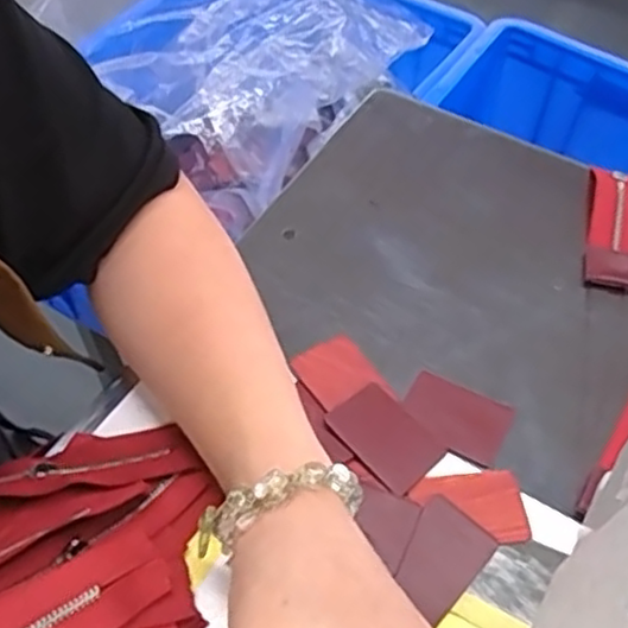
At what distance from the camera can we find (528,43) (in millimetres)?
883

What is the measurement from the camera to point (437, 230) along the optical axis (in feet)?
1.48

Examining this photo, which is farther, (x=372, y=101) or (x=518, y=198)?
(x=372, y=101)

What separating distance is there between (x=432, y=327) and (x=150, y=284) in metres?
0.15

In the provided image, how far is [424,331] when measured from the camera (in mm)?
407

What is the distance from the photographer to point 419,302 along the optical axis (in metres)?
0.42

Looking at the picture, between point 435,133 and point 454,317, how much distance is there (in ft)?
0.50

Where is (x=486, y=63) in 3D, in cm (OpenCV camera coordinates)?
(21.0, -30.6, 92.4)

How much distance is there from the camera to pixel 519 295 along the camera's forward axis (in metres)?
0.42

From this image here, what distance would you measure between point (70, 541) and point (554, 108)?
789 mm

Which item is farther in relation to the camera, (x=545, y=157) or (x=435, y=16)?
(x=435, y=16)

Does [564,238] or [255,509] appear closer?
[255,509]

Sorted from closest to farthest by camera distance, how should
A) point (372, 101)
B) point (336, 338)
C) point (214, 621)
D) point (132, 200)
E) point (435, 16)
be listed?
point (214, 621), point (132, 200), point (336, 338), point (372, 101), point (435, 16)

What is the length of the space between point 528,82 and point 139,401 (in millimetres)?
712

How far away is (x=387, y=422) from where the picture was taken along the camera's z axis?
1.222ft

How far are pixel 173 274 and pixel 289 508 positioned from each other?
122 millimetres

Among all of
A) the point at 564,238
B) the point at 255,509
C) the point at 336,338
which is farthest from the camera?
the point at 564,238

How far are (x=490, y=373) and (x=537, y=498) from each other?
7.0cm

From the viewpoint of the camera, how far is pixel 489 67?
0.93m

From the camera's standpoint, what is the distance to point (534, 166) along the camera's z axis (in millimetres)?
483

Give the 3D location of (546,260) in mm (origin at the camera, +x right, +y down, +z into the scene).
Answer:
(136, -31, 440)

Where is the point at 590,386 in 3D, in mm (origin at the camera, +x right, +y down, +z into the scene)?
(143, 38, 390)

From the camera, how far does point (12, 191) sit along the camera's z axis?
30.5cm
